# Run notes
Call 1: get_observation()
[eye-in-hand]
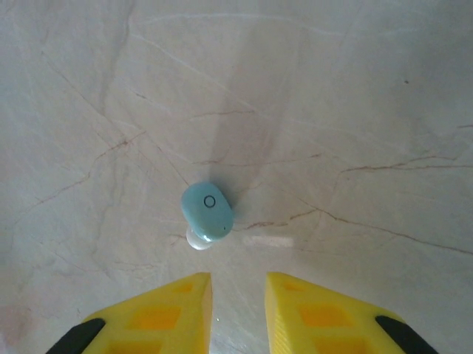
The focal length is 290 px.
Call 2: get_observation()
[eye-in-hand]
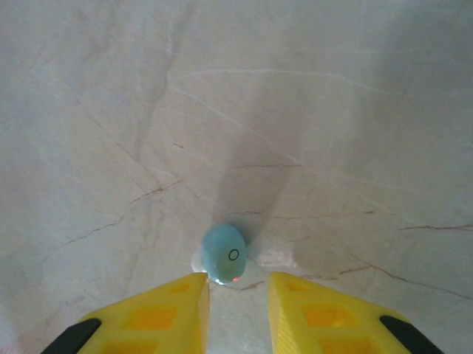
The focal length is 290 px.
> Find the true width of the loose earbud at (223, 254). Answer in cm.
Around 1.6 cm.
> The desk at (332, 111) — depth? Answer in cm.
Around 7.8 cm.
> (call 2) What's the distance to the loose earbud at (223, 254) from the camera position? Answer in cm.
Around 9.9 cm.
